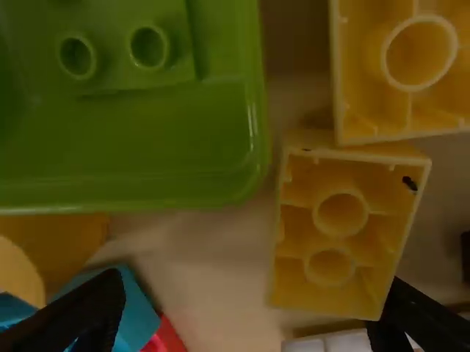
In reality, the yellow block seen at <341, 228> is 3.0 cm wide.
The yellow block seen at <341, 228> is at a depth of 6.9 cm.
